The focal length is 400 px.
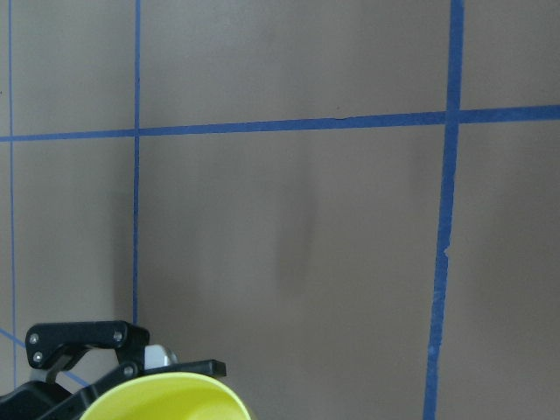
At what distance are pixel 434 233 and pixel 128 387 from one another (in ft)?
0.79

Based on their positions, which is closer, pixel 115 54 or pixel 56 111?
pixel 115 54

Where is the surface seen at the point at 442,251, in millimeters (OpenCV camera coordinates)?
(128, 34, 319)

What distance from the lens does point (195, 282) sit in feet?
1.59

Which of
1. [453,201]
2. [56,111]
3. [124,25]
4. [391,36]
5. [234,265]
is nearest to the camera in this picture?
[453,201]

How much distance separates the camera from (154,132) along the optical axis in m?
0.52

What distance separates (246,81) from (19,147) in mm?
549

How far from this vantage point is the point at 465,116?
0.997ft

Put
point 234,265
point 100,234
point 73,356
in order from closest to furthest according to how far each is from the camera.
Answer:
point 73,356
point 234,265
point 100,234

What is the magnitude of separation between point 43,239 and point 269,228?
498mm

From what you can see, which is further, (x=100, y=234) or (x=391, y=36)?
(x=100, y=234)

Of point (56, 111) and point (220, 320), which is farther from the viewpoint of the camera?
point (56, 111)

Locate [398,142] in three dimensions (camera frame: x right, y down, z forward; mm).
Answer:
(98, -55, 335)

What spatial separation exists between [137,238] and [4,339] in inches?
20.51

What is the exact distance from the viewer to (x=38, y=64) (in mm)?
689

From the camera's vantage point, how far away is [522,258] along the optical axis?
0.941ft

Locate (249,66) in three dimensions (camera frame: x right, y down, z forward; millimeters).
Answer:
(-32, -148, 422)

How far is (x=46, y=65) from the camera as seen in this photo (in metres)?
0.67

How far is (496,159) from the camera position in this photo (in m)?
0.29

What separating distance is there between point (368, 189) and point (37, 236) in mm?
633

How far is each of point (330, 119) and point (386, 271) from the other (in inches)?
5.72

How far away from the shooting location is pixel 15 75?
74.2 cm

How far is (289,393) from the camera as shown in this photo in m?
0.41
